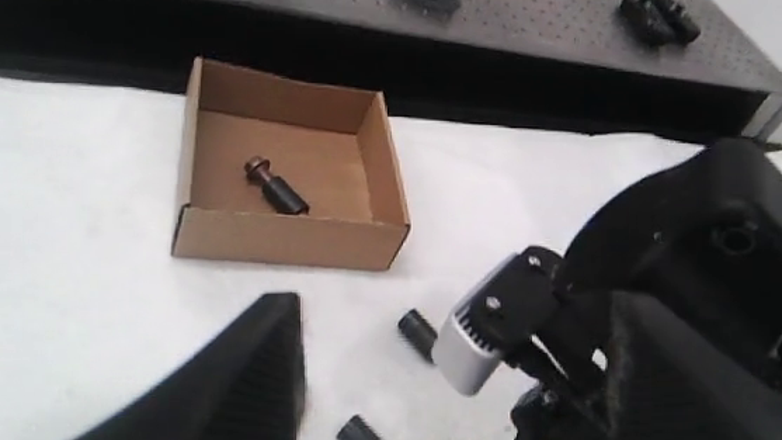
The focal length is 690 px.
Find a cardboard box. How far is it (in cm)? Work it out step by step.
Pixel: (287, 241)
Endpoints: (182, 157), (400, 176)
Apparent size = √((400 - 182)² + (176 - 157)²) = 219 px
Real size ≈ 15.4 cm
Depth = focal length × real size / apparent size = 690 × 15.4 / 219 = 48.5 cm
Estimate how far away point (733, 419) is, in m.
0.078
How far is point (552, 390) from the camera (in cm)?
26.1
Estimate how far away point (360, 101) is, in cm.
58.7
